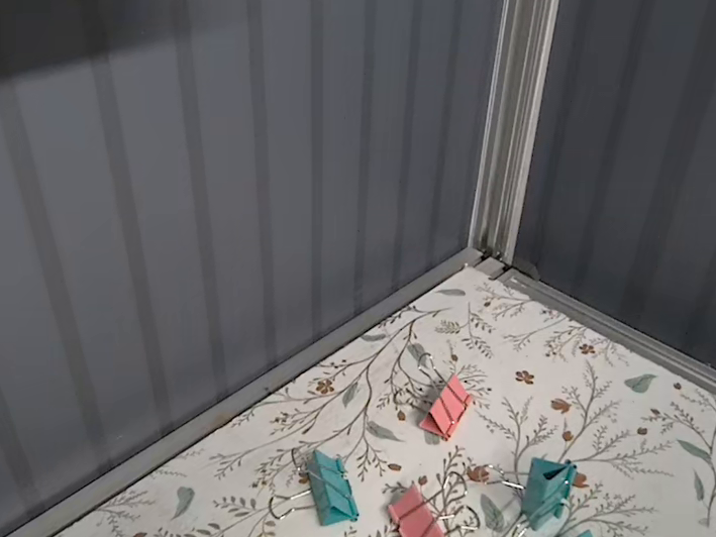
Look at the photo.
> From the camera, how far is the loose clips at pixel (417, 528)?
44.0 centimeters.
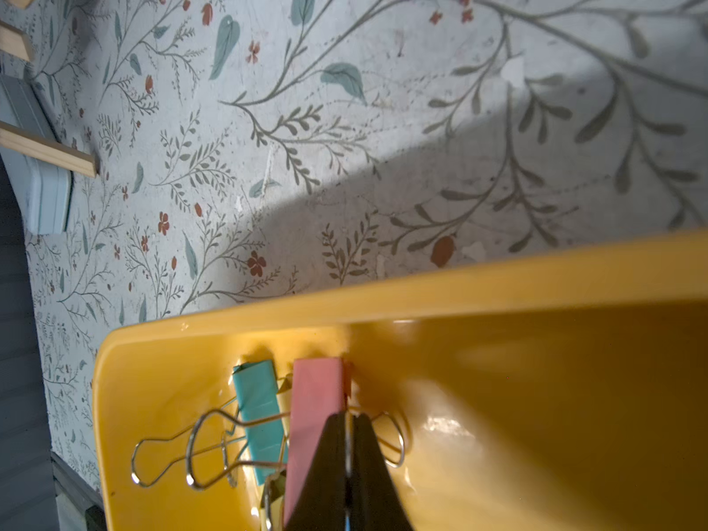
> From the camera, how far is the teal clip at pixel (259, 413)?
14.6 centimeters.
